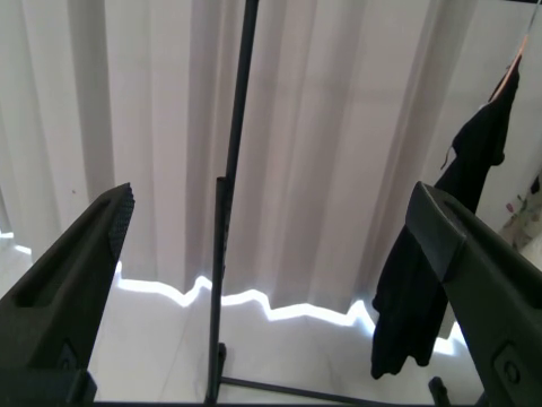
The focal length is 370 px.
Question: How far is pixel column 219, row 52 from me, looking through this camera? (Unit: cm) Format: JSON
Answer: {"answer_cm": 105}

Question: Can you estimate how far pixel column 208, row 170 is from pixel column 291, row 169? (Unit: cm) Format: JSON
Answer: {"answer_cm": 28}

Question: When you look at this picture and think about how far things are from the camera, which would you say is nearer, pixel column 274, row 109 or pixel column 425, row 325? Format: JSON
Answer: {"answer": "pixel column 425, row 325"}

Question: what depth is pixel column 393, row 380 at
(Unit: cm) Format: JSON
Answer: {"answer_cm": 126}

Question: how far away is pixel column 208, row 170 from the camera in this shot
(Unit: cm) Format: JSON
Answer: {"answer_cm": 125}

